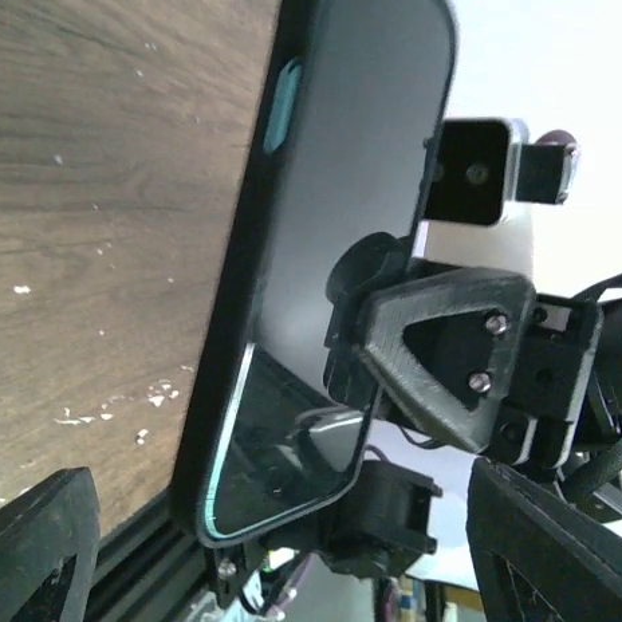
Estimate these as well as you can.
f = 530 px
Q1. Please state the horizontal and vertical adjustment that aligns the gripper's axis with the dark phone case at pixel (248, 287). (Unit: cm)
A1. 0.7 centimeters to the left; 2.9 centimeters up.

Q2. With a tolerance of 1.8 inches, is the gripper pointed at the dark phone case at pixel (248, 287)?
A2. Yes.

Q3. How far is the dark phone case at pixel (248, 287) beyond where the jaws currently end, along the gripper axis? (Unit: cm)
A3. 2.9 centimeters.

